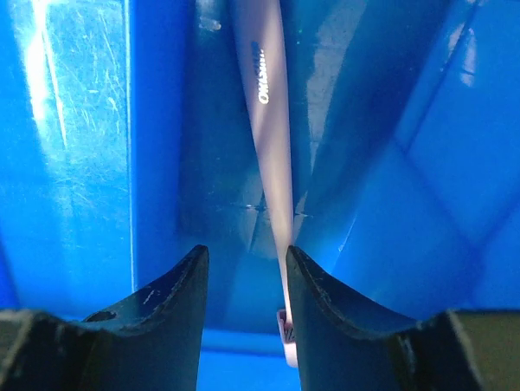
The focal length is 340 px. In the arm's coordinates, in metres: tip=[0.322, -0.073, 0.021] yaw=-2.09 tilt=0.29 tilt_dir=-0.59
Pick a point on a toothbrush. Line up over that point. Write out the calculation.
Toothbrush: pixel (258, 17)
Going straight down, the gripper lands at: (248, 239)
Gap right in the image ~ 0.004 m
Gap up in the image ~ 0.091 m
Image right, in the arm's axes = (cos(yaw), sin(yaw)) = (cos(-2.09), sin(-2.09)) = (-0.496, -0.868)
Image up, in the arm's axes = (-sin(yaw), cos(yaw)) = (0.868, -0.496)
Move = gap right * image right + gap up * image up = 0.004 * (-0.496, -0.868) + 0.091 * (0.868, -0.496) = (0.077, -0.049) m
New position = tip + move = (0.322, -0.073) + (0.077, -0.049) = (0.399, -0.122) m
Distance to move = sqrt(0.077**2 + (-0.049)**2) = 0.091 m
Lined up before moving (within 0.02 m)? 0.091 >= 0.02, so no
